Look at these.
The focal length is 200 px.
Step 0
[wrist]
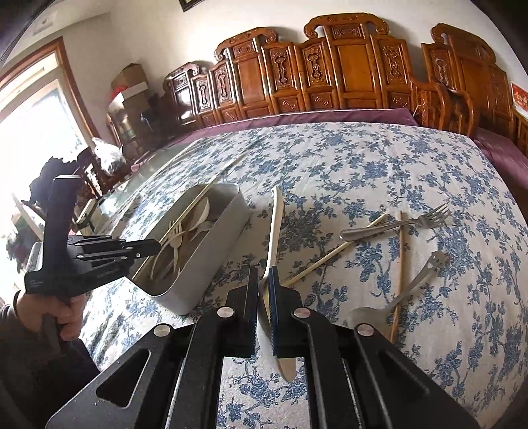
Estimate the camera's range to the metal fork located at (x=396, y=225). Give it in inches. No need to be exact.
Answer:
9 in.
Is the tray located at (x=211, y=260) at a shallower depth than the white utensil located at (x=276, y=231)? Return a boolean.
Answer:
False
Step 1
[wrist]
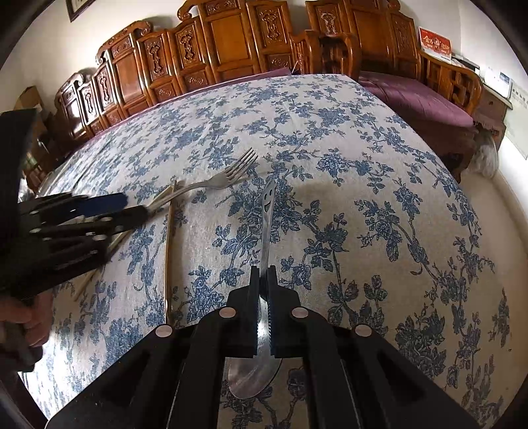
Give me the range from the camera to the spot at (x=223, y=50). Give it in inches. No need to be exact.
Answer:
32 in.
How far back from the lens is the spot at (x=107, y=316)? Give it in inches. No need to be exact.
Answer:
5 in.
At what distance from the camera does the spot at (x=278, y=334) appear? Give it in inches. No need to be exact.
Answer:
3 in.
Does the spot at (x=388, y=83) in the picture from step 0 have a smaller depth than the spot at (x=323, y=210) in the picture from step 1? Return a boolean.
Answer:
False
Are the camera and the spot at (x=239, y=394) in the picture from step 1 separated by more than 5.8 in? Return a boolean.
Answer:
False
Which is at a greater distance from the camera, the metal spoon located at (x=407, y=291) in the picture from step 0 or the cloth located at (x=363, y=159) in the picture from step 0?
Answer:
The cloth.
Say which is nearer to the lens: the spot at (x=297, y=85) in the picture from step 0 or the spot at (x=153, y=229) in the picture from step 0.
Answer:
The spot at (x=153, y=229) in the picture from step 0.
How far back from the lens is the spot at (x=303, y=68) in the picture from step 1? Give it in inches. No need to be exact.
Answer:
26 in.
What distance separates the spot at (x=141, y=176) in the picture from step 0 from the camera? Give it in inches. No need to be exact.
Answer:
29 in.
